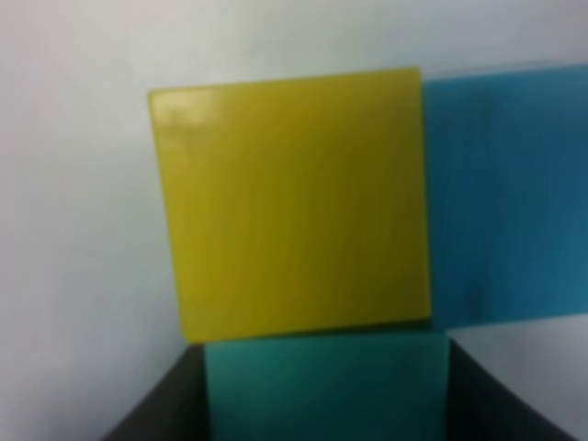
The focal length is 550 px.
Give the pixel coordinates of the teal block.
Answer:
[326,386]

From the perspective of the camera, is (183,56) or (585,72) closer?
(585,72)

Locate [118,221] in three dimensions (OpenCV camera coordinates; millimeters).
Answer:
(-41, -1, 133)

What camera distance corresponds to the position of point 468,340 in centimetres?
14.0

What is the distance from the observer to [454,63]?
138mm

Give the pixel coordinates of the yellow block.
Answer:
[292,203]

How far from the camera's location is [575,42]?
141mm

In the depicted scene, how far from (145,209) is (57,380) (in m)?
0.050

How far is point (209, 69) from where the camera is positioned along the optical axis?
0.434 ft

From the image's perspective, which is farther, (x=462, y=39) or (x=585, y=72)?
(x=462, y=39)

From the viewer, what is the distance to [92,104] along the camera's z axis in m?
0.129

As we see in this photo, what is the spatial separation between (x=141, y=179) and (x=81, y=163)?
1.4 cm

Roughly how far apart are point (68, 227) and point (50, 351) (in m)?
0.032

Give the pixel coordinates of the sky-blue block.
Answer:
[501,197]

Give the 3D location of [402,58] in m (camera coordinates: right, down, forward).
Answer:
(0.027, -0.041, 0.137)

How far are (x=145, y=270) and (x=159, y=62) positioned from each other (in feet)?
0.162

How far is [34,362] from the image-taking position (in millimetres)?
138

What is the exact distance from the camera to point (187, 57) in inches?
5.16

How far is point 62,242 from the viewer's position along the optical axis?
0.438ft
